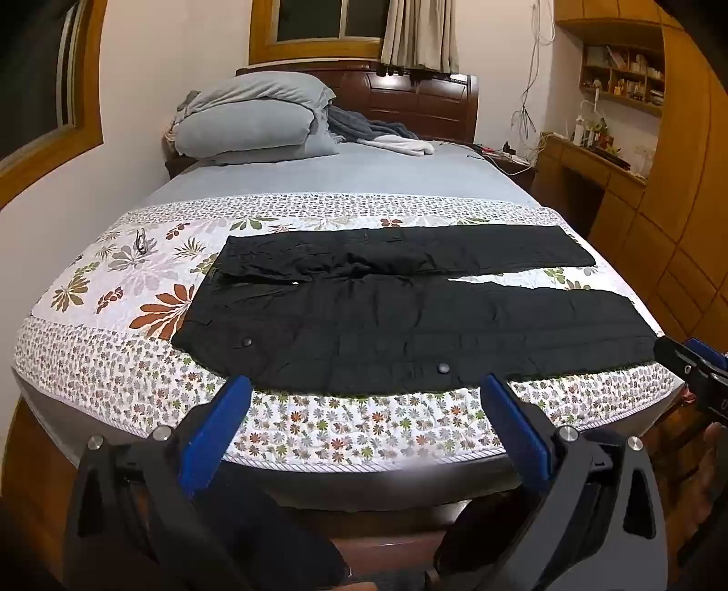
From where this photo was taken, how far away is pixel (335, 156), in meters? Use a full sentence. The distance from the camera to pixel (335, 156) is 1.215m.
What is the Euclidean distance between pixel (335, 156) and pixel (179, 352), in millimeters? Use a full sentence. The real-world distance between pixel (335, 156) and pixel (179, 352) is approximately 1167mm.
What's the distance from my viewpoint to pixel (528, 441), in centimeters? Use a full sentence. The camera is separated from pixel (528, 441) by 6.8cm.
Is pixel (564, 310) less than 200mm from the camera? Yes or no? no
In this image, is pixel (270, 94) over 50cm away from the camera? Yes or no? yes
